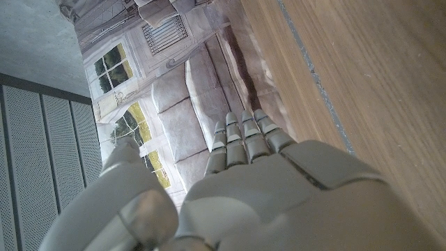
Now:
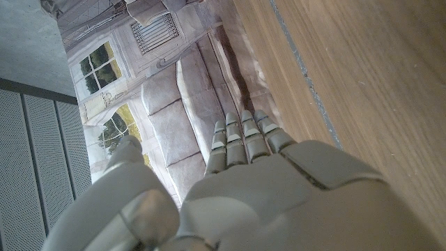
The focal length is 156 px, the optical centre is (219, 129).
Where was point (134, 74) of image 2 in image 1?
[145, 74]
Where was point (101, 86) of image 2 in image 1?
[113, 86]
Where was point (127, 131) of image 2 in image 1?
[137, 128]
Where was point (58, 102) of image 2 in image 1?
[73, 102]
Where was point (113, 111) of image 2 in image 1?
[124, 109]
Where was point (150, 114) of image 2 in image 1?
[160, 112]
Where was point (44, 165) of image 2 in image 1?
[59, 161]
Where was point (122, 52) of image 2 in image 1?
[133, 53]
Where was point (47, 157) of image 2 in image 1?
[63, 153]
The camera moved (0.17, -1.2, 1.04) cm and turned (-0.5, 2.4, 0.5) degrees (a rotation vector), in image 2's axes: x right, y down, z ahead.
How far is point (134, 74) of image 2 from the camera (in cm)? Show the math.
In image 1: (145, 74)
Lens distortion: small
Without the rotation = (145, 74) rotated by (0.5, -2.4, -0.5) degrees = (136, 72)
Parallax in x = 136 − 134 = 2 px, too small to triangulate
Estimated depth ≈ 69.1 cm
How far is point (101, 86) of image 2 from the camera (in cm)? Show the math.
In image 1: (113, 86)
Lens distortion: small
Without the rotation = (113, 86) rotated by (0.5, -2.4, -0.5) degrees = (102, 84)
Parallax in y = 84 − 86 = -2 px, too small to triangulate
Estimated depth ≈ 71.5 cm
